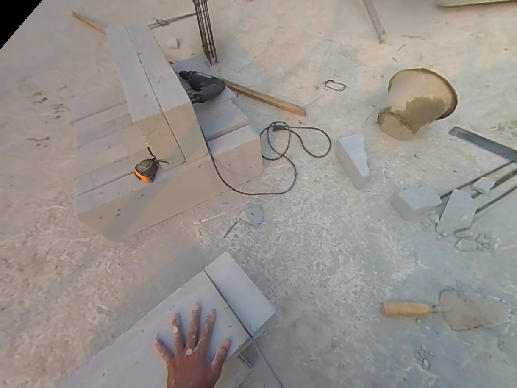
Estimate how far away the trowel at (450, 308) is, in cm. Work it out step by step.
Opposite edges: (382, 303), (509, 318)
Real size ≈ 32.6 cm
Apparent size = sqrt((509 - 382)^2 + (318 - 303)^2) = 128 px
Focal length ≈ 250 px
Depth = focal length * real size / apparent size = 250 * 32.6 / 128 = 63.7 cm
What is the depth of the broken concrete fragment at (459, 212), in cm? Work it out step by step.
Opposite edges: (464, 190), (444, 236)
Real size ≈ 16.0 cm
Apparent size = sqrt((464 - 444)^2 + (236 - 190)^2) = 50 px
Depth = focal length * real size / apparent size = 250 * 16.0 / 50 = 80.0 cm
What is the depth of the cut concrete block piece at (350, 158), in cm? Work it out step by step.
Opposite edges: (349, 135), (358, 189)
Real size ≈ 20.6 cm
Apparent size = sqrt((358 - 349)^2 + (189 - 135)^2) = 55 px
Depth = focal length * real size / apparent size = 250 * 20.6 / 55 = 93.6 cm
